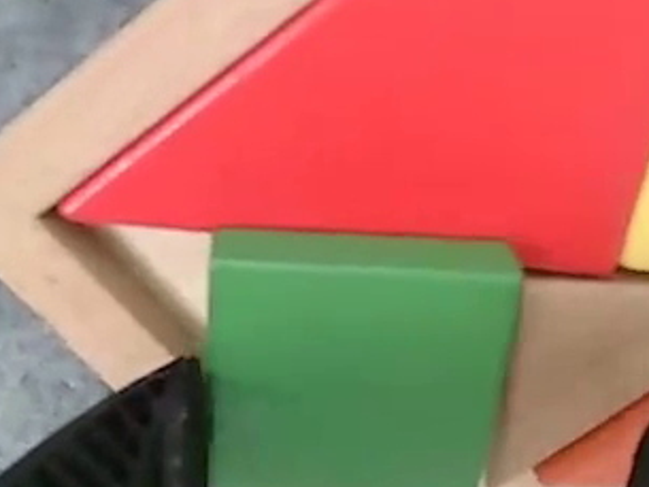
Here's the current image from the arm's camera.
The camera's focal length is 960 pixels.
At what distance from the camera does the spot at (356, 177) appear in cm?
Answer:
11.3
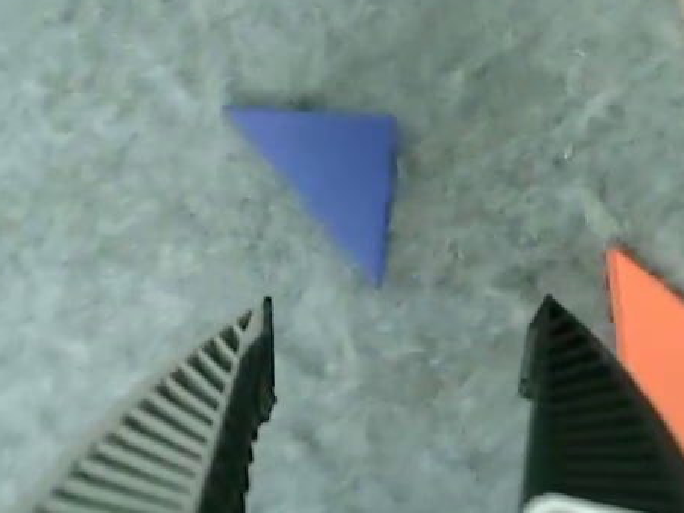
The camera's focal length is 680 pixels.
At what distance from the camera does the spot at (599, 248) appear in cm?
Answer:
20.1
